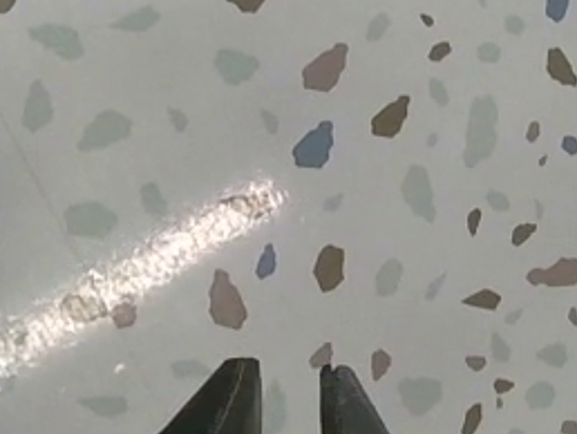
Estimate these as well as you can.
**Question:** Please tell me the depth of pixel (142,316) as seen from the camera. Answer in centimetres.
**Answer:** 27.3

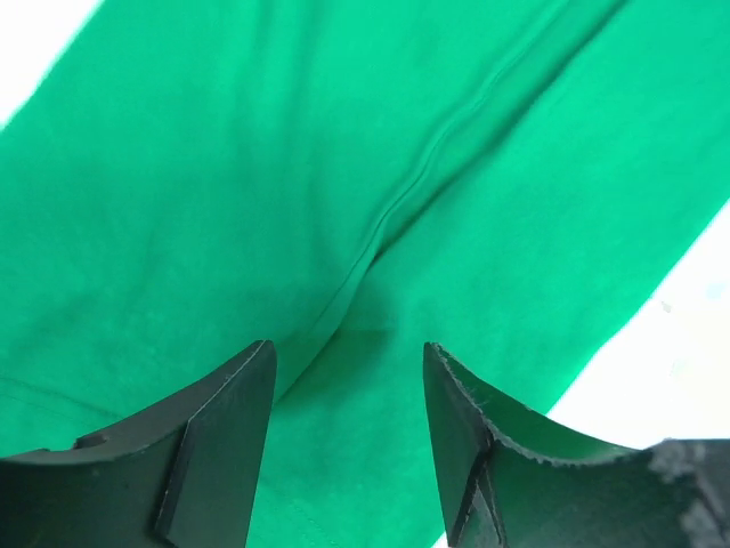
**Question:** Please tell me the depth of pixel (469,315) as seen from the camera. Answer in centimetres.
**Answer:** 18.6

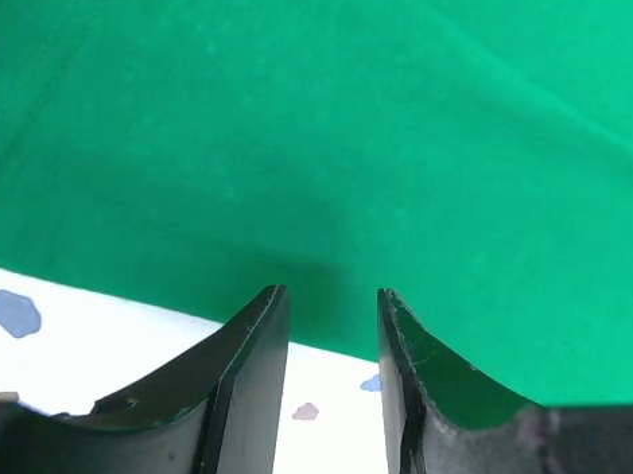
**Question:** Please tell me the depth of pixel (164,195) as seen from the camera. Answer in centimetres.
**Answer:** 15.9

